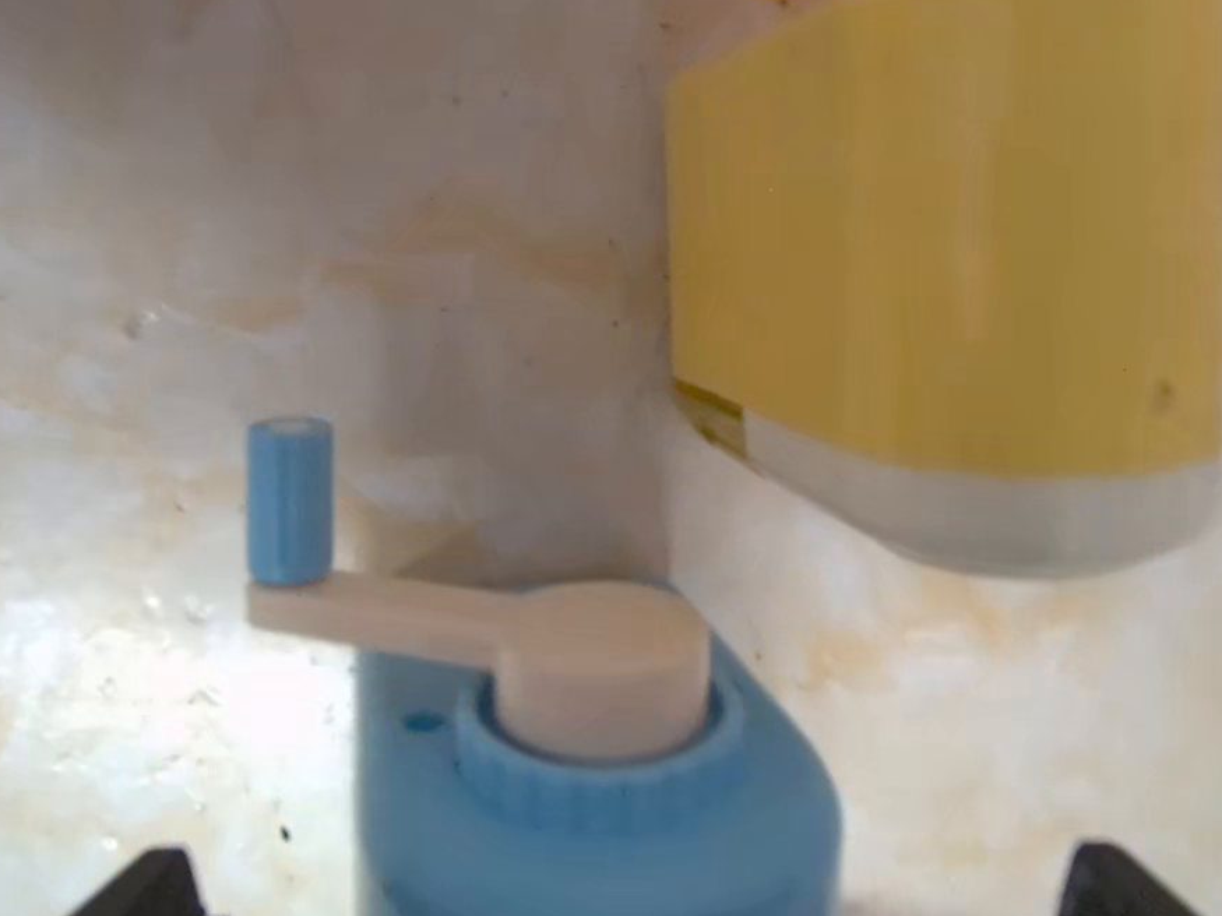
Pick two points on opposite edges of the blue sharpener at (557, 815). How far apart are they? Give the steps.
True size ≈ 5.3 cm
Edges: (356, 815), (841, 815)
Size in the image = 841 − 356 = 485 px
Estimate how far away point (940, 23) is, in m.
0.10
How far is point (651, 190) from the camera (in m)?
0.17
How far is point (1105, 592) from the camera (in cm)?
21.2
